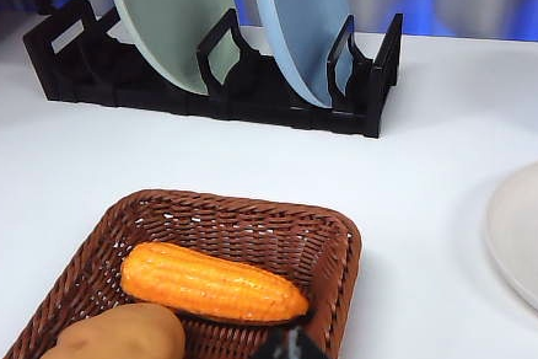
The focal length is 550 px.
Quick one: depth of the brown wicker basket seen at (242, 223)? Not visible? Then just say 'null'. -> 42.0 centimetres
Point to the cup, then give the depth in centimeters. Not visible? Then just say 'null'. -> null
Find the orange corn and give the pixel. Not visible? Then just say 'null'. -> (210, 285)
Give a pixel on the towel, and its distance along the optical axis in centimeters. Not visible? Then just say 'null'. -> null
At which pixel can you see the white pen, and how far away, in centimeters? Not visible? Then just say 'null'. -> null
